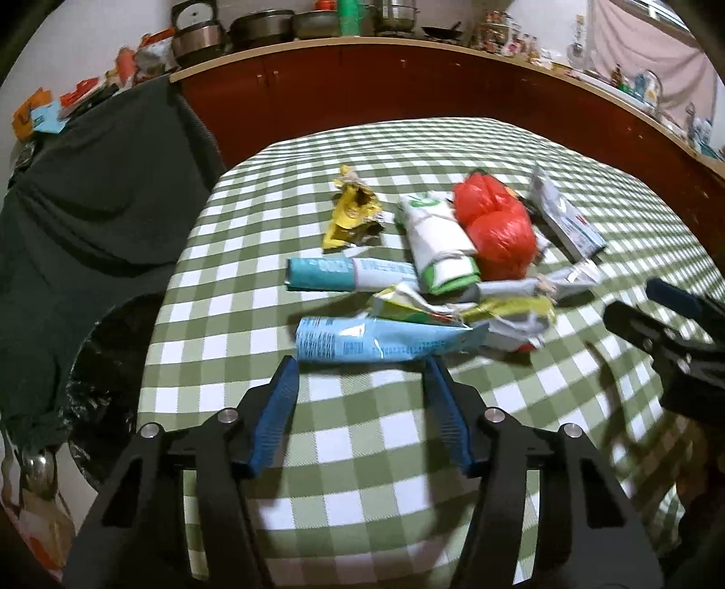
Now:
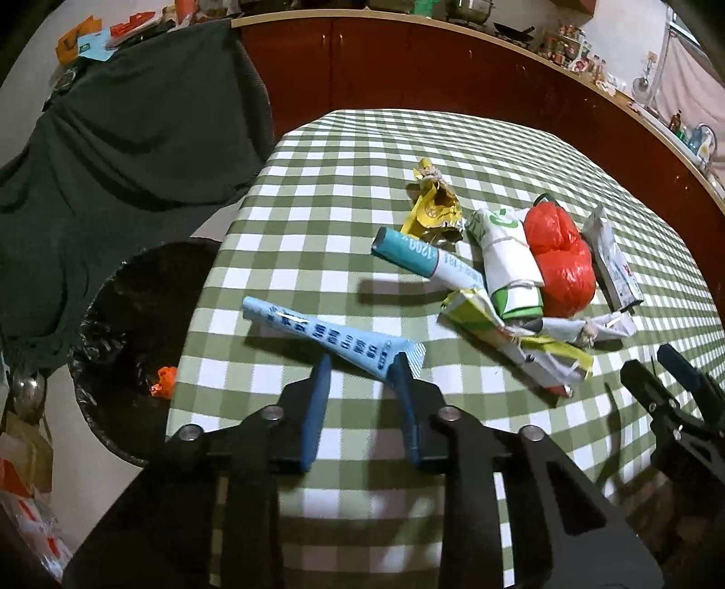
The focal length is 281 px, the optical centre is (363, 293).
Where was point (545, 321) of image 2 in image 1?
[483, 285]
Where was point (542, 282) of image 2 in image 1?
[473, 249]
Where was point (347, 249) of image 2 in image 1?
[276, 266]
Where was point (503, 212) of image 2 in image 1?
[427, 195]
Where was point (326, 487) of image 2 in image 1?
[276, 496]
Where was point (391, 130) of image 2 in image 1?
[323, 150]
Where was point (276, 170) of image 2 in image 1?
[213, 210]
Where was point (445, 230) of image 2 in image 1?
[367, 226]
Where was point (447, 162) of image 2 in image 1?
[374, 165]
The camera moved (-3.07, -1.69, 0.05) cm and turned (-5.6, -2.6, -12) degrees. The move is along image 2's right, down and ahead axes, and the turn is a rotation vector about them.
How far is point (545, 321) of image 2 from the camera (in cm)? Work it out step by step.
In image 1: (483, 285)
Lens distortion: too large to triangulate
Estimated depth ≈ 12.1 cm
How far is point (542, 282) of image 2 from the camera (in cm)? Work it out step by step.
In image 1: (473, 249)
Lens distortion: too large to triangulate
Estimated depth ≈ 13.1 cm
